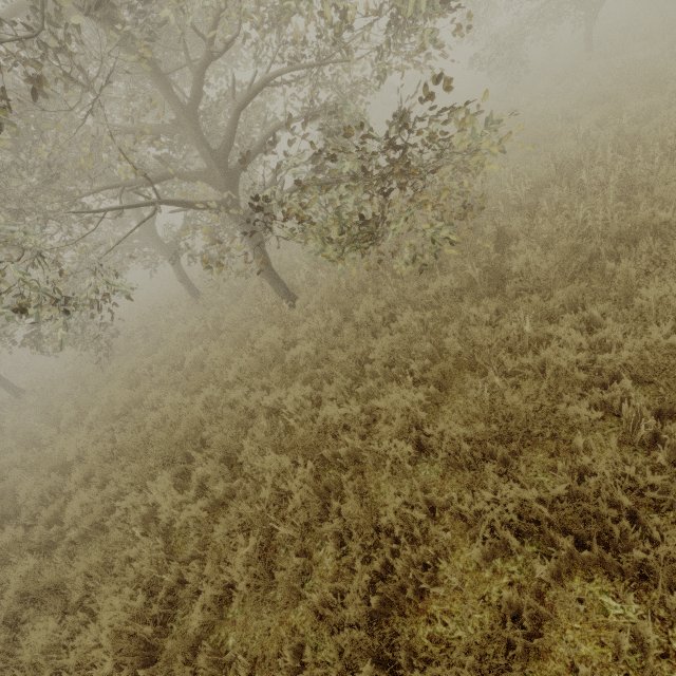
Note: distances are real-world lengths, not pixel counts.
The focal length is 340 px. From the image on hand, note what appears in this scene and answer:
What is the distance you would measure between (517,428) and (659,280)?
265 centimetres

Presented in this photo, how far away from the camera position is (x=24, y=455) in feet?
31.5

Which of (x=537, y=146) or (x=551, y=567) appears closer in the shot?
(x=551, y=567)

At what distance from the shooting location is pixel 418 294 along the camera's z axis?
6.07 m

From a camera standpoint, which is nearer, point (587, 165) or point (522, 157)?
point (587, 165)

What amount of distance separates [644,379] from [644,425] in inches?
28.0

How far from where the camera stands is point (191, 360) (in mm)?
8523

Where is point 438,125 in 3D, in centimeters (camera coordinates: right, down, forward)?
(137, -290, 460)

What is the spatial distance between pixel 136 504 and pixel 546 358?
6.05 m

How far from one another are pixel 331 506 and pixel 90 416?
26.8 feet

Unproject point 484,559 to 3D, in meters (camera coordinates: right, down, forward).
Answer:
(1.20, 1.82, 2.78)

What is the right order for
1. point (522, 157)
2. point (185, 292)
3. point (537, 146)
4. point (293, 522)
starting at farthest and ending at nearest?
point (185, 292) → point (537, 146) → point (522, 157) → point (293, 522)

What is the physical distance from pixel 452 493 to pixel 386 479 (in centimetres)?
93

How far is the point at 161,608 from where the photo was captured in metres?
3.86

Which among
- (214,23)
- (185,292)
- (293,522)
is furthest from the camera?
(185,292)

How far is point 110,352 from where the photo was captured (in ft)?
42.8

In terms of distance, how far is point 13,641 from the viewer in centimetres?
449

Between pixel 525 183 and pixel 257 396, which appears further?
pixel 525 183

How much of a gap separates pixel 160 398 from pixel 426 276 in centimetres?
670

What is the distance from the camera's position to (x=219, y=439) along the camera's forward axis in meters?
5.18

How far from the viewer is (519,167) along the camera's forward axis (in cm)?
766

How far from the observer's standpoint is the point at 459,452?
3559mm

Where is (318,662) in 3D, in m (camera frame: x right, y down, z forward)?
(-0.16, 2.60, 2.71)
